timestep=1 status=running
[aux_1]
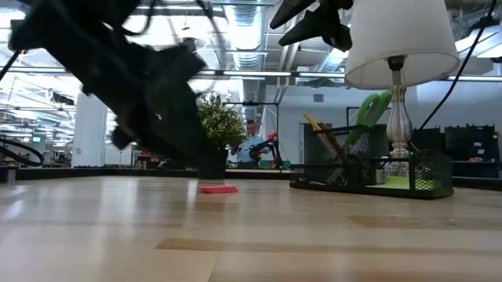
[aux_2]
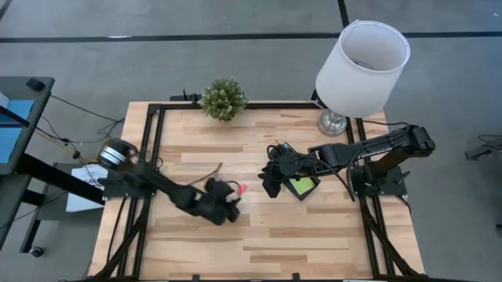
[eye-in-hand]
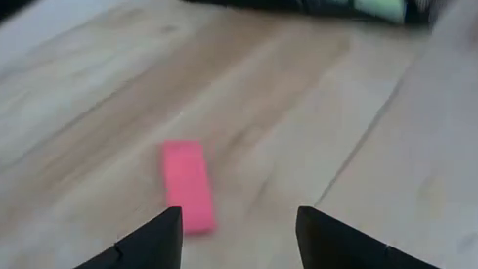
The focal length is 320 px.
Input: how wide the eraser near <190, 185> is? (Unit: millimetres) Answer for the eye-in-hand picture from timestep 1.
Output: 22
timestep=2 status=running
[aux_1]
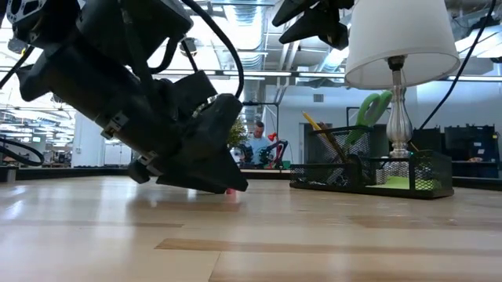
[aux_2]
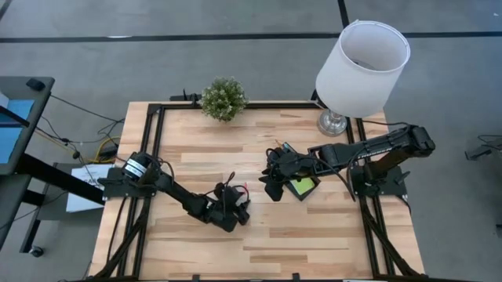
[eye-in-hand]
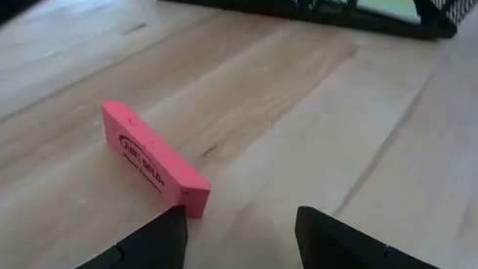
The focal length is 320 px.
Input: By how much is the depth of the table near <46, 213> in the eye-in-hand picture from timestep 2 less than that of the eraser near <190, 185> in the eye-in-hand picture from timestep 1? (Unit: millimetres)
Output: 72
